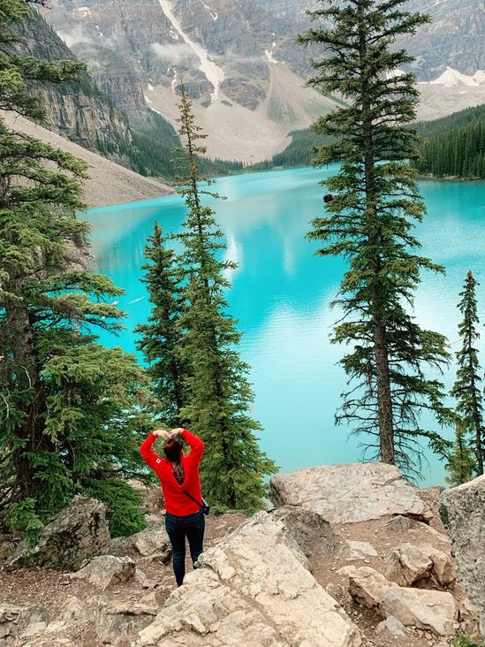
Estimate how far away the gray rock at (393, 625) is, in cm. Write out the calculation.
Edge pixels: (375, 628), (407, 634)
Actual size ≈ 37.8 cm
Size in pixels = sqrt((407 - 375)^2 + (634 - 628)^2) = 33 px
Focal length ≈ 460 px
Distance = focal length * actual size / size in pixels = 460 * 37.8 / 33 = 526.9 cm
